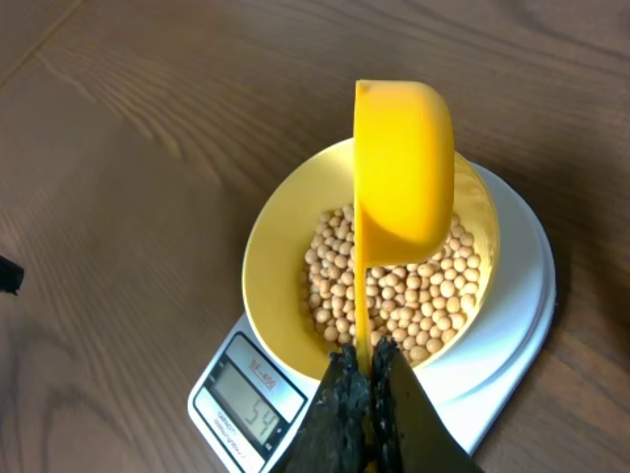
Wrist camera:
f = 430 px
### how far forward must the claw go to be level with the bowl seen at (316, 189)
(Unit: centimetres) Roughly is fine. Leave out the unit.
14

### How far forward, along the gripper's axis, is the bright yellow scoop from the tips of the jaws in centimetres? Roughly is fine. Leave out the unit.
5

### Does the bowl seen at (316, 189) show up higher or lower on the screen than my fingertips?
higher

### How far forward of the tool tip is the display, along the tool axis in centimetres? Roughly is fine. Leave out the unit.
11

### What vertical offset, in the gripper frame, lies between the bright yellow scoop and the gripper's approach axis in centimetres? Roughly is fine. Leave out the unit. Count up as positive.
+5

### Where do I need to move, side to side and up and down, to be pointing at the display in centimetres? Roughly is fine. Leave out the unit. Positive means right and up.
(-7, -12)

